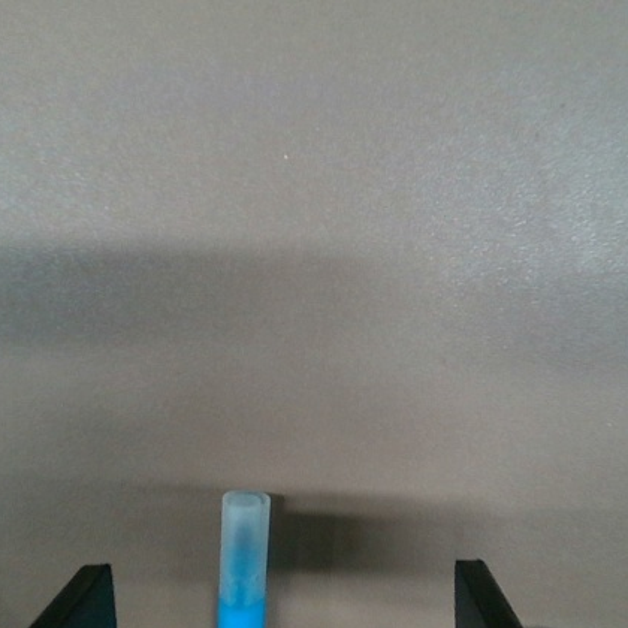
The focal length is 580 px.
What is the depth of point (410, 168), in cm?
17.0
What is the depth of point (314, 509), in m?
0.19
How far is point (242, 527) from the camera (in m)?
0.19
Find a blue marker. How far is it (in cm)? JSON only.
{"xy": [245, 519], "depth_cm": 18.5}
